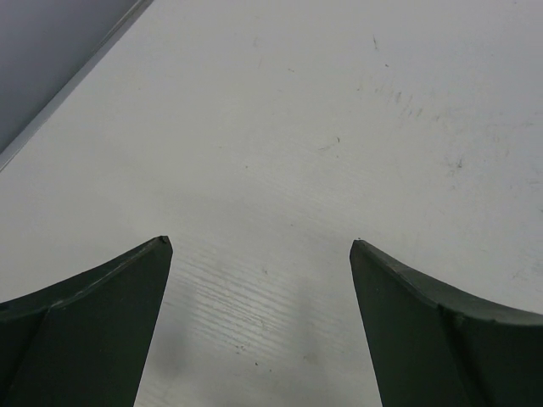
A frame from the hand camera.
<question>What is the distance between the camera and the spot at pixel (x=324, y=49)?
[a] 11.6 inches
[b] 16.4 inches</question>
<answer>[a]</answer>
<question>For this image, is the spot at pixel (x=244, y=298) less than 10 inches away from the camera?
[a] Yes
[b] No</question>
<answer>[a]</answer>
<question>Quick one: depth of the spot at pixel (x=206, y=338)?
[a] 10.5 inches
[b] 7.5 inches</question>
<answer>[b]</answer>
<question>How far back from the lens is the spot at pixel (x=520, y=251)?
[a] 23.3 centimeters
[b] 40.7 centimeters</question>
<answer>[a]</answer>
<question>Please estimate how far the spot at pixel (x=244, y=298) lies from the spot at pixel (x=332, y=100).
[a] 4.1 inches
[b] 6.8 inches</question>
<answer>[b]</answer>
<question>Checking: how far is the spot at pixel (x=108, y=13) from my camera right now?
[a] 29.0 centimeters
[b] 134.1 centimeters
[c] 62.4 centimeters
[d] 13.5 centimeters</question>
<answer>[a]</answer>
